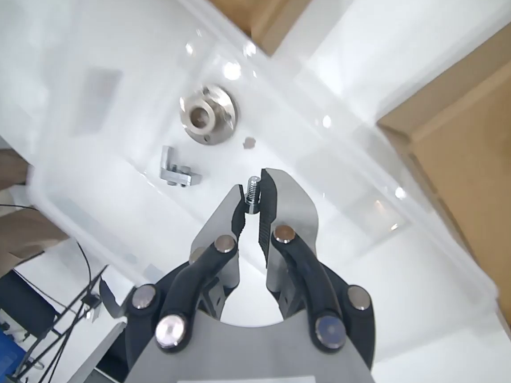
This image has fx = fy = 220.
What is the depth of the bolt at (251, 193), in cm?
12.2
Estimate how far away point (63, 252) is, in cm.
118.4
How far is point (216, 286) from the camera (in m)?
0.081
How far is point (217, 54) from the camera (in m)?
0.191
